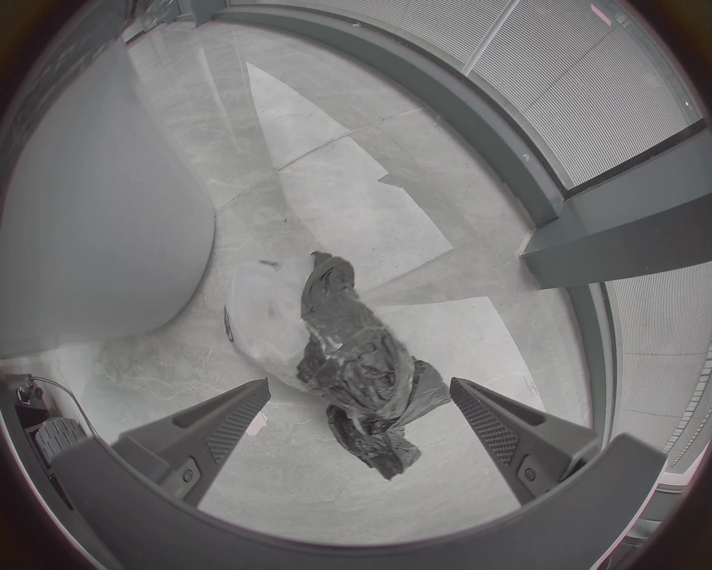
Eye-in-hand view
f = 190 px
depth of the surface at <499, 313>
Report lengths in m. approx. 0.198m
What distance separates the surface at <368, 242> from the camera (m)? approx. 0.182m
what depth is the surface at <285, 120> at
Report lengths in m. approx. 0.174m
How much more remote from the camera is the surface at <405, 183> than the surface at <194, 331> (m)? approx. 0.047m
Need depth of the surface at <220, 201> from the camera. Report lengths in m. approx. 0.165m
